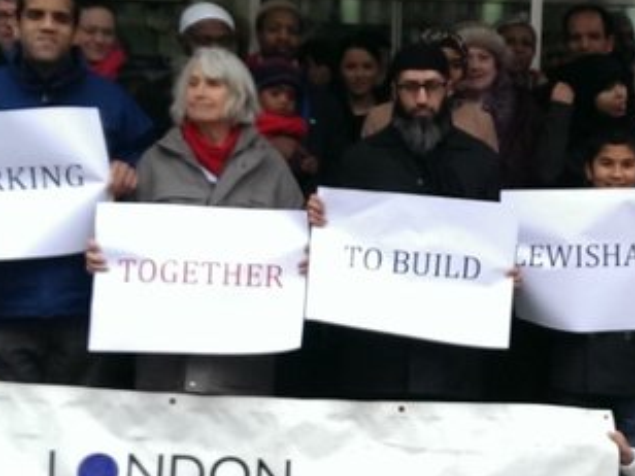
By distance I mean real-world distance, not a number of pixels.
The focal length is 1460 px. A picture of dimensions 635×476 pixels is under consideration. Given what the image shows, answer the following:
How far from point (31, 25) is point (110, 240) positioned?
0.82 metres

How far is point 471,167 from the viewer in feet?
16.5

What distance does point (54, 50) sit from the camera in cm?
515

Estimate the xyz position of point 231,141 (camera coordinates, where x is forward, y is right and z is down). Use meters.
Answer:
(4.96, -0.28, -0.32)

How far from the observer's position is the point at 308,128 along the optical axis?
5.95 meters

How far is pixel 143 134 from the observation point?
17.9 ft

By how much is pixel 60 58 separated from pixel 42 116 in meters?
0.30

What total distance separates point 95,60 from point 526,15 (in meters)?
6.29

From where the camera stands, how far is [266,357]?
201 inches

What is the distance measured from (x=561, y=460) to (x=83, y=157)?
6.14ft

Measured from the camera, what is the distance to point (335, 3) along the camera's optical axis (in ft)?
39.6

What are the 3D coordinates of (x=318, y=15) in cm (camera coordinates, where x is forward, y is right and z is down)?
(1213, 2, -182)

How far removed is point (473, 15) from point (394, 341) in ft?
24.5

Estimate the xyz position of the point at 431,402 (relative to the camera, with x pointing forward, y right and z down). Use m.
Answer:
(4.71, 0.37, 0.53)

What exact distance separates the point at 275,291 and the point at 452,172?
29.3 inches

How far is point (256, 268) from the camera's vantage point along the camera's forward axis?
483cm

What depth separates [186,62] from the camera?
16.4 feet

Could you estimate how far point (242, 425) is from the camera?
15.1 ft
